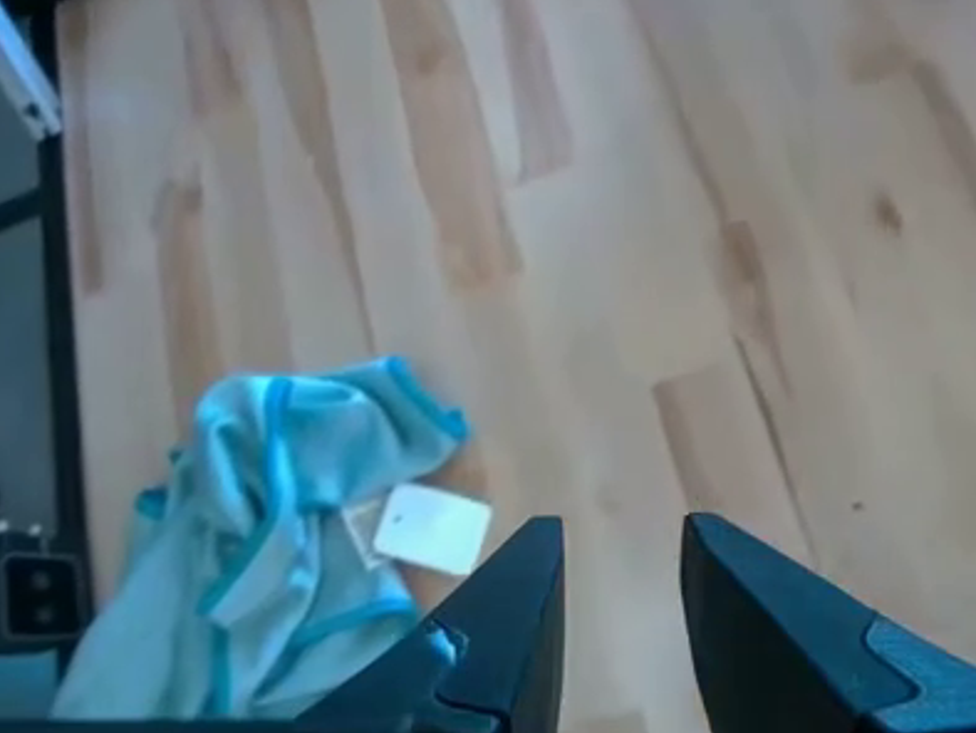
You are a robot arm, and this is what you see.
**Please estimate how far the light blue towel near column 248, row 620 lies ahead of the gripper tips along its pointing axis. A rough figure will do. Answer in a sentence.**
Along where the gripper points, the separation between its tips and the light blue towel near column 248, row 620 is 0.22 m.

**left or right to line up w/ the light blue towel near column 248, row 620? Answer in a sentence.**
To grasp the light blue towel near column 248, row 620, the jaws have to slide left.

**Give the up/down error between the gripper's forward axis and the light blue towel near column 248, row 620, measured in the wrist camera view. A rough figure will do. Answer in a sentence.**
In the wrist camera image, the vertical offset of the light blue towel near column 248, row 620 from the gripper's pointing line is 0.16 m down.

